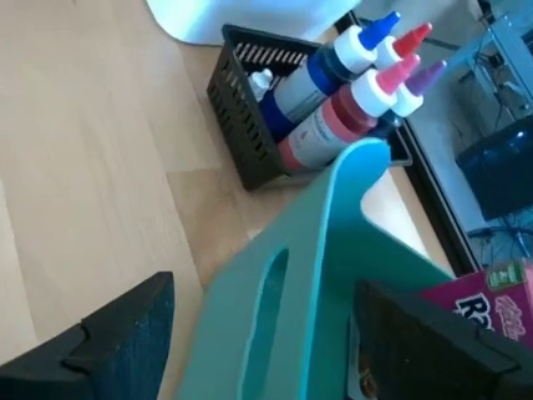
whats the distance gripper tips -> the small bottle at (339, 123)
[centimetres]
19.0

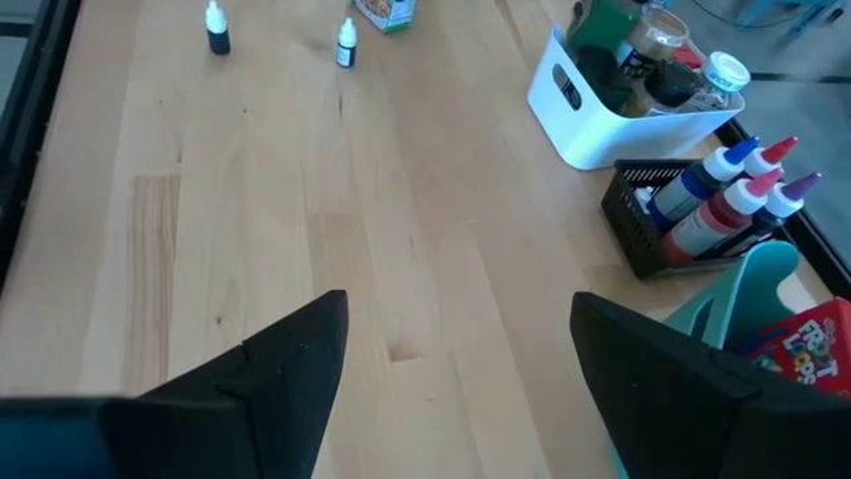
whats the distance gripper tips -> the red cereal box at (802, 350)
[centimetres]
29.4

